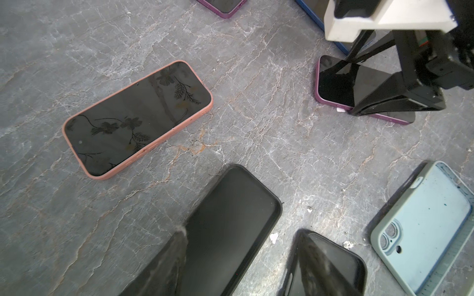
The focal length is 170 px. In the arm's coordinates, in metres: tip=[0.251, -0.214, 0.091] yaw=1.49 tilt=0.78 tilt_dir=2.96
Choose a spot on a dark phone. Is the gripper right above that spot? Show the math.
Dark phone: at (231, 223)
Going straight down, the gripper lands at: (232, 224)
Gap right in the picture ~ -0.002 m
Gap up in the picture ~ 0.000 m
Picture right, in the arm's axes = (cos(yaw), sin(yaw)) = (cos(1.49), sin(1.49)) = (0.081, 0.997)
Picture up, in the arm's axes = (-sin(yaw), cos(yaw)) = (-0.997, 0.081)
Move = gap right * picture right + gap up * picture up = -0.002 * (0.081, 0.997) + 0.000 * (-0.997, 0.081) = (0.000, -0.002) m
Goal = tip + move = (0.251, -0.214) + (0.000, -0.002) = (0.251, -0.216) m
Distance to move = sqrt(0.000**2 + (-0.002)**2) = 0.002 m
Lined up (within 0.02 m)? 0.002 < 0.02, so yes
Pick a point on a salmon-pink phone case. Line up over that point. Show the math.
Salmon-pink phone case: at (129, 123)
Going straight down, the gripper lands at: (232, 224)
Gap right in the picture ~ -0.115 m
Gap up in the picture ~ 0.096 m
Picture right, in the arm's axes = (cos(yaw), sin(yaw)) = (cos(1.49), sin(1.49)) = (0.081, 0.997)
Picture up, in the arm's axes = (-sin(yaw), cos(yaw)) = (-0.997, 0.081)
Move = gap right * picture right + gap up * picture up = -0.115 * (0.081, 0.997) + 0.096 * (-0.997, 0.081) = (-0.105, -0.107) m
Goal = tip + move = (0.251, -0.214) + (-0.105, -0.107) = (0.146, -0.321) m
Distance to move = sqrt((-0.105)**2 + (-0.107)**2) = 0.150 m
Lined up before moving (within 0.02 m)? 0.150 >= 0.02, so no
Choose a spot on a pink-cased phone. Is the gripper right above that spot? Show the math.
Pink-cased phone: at (203, 111)
Going straight down, the gripper lands at: (232, 224)
Gap right in the picture ~ -0.038 m
Gap up in the picture ~ 0.116 m
Picture right, in the arm's axes = (cos(yaw), sin(yaw)) = (cos(1.49), sin(1.49)) = (0.081, 0.997)
Picture up, in the arm's axes = (-sin(yaw), cos(yaw)) = (-0.997, 0.081)
Move = gap right * picture right + gap up * picture up = -0.038 * (0.081, 0.997) + 0.116 * (-0.997, 0.081) = (-0.119, -0.028) m
Goal = tip + move = (0.251, -0.214) + (-0.119, -0.028) = (0.132, -0.242) m
Distance to move = sqrt((-0.119)**2 + (-0.028)**2) = 0.122 m
Lined up (within 0.02 m)? 0.122 >= 0.02, so no
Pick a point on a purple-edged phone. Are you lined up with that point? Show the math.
Purple-edged phone: at (341, 88)
Going straight down, the gripper lands at: (232, 224)
Gap right in the picture ~ 0.147 m
Gap up in the picture ~ 0.159 m
Picture right, in the arm's axes = (cos(yaw), sin(yaw)) = (cos(1.49), sin(1.49)) = (0.081, 0.997)
Picture up, in the arm's axes = (-sin(yaw), cos(yaw)) = (-0.997, 0.081)
Move = gap right * picture right + gap up * picture up = 0.147 * (0.081, 0.997) + 0.159 * (-0.997, 0.081) = (-0.147, 0.159) m
Goal = tip + move = (0.251, -0.214) + (-0.147, 0.159) = (0.104, -0.055) m
Distance to move = sqrt((-0.147)**2 + 0.159**2) = 0.217 m
Lined up (within 0.02 m)? 0.217 >= 0.02, so no
